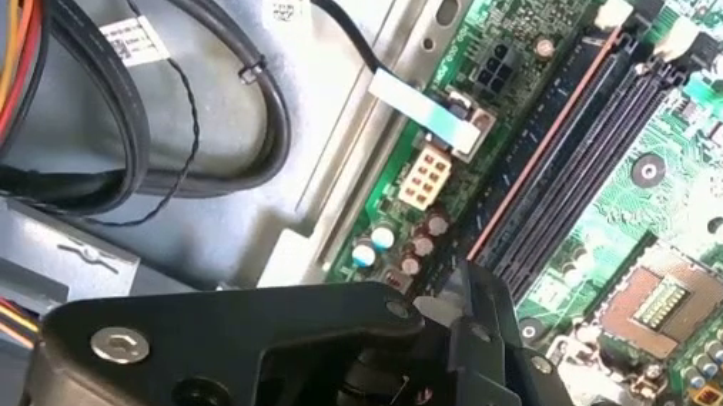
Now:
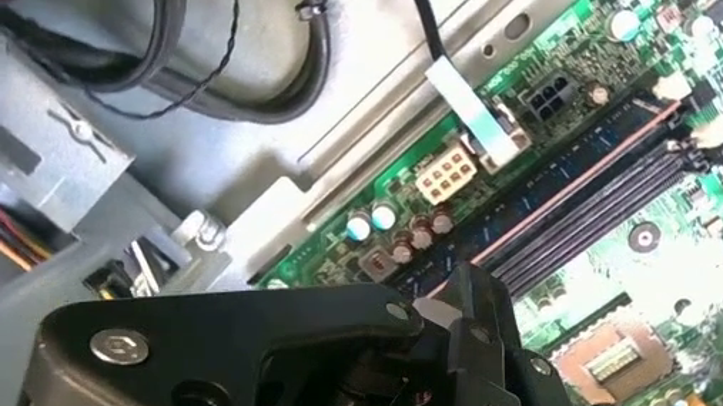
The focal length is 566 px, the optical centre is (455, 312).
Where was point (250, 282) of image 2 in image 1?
hidden
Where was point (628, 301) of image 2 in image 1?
[654, 239]
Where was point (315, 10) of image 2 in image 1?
[257, 69]
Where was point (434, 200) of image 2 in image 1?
[421, 205]
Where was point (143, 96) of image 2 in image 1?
[146, 199]
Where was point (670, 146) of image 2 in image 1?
[640, 69]
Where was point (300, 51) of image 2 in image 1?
[261, 111]
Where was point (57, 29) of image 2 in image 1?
[57, 169]
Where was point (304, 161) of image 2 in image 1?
[301, 209]
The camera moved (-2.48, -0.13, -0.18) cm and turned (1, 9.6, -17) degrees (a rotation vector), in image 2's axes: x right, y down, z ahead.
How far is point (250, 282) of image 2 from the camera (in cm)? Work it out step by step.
In image 1: hidden, so can't triangulate
Depth by eye ≈ 22.1 cm
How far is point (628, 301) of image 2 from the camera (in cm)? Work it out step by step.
In image 1: (654, 239)
Lens distortion: small
Without the rotation = (654, 239) rotated by (-1, -9.6, 17) degrees = (564, 297)
Shift in x = 564 - 628 = -64 px
Pixels from centre = 564 - 455 = 109 px
Depth = (focal length · move right - pixels from centre · move ahead) / shift = (566 · (-2.48) - 109 · (-0.18)) / (-64) = (-1403.68 - (-19.62)) / (-64) = -1384.06 / (-64) = 21.6 cm
